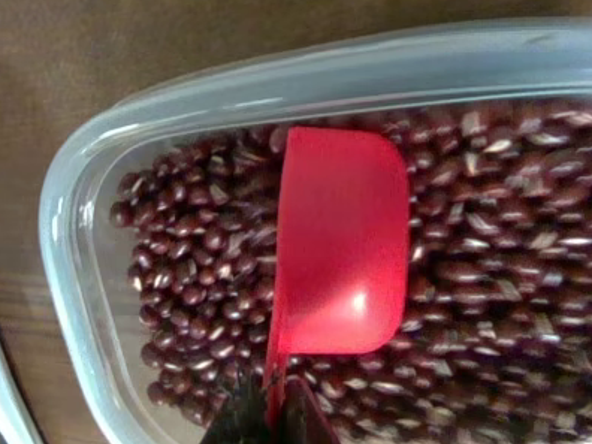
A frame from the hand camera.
Comparing the spot at pixel [477, 56] and the spot at pixel [220, 12], the more distant object is the spot at pixel [220, 12].
The z-distance from the camera to the spot at pixel [453, 419] is 0.134 m.
The spot at pixel [510, 269] sits 0.121 m from the camera.
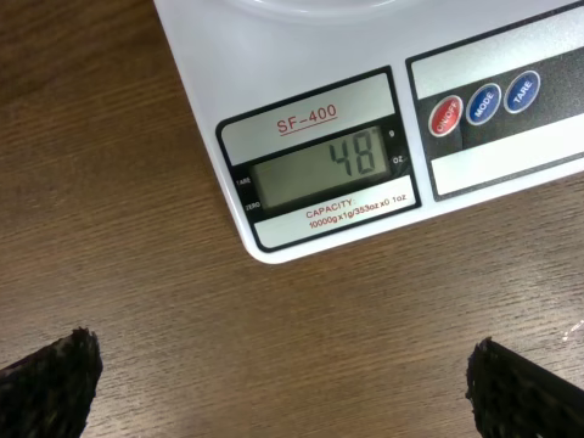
Comparing the spot at pixel [203, 386] and the spot at pixel [427, 27], the more distant object is the spot at pixel [203, 386].
The z-distance from the camera to the spot at pixel [539, 172] is 0.156 m.
The spot at pixel [582, 35] sits 0.140 m from the camera.
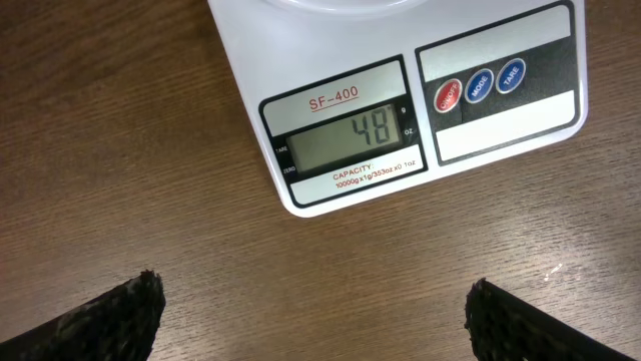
Comparing the spot at pixel [496, 42] and the spot at pixel [592, 185], the more distant object is the spot at pixel [592, 185].
The z-distance from the camera to the spot at pixel [19, 88] is 0.172 m.
The spot at pixel [42, 335] sits 0.061 m from the camera.
